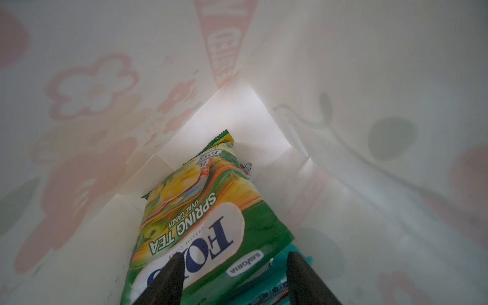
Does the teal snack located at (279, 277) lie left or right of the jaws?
right

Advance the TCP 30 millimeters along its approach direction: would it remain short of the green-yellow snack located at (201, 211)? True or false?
true

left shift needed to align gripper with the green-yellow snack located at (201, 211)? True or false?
true

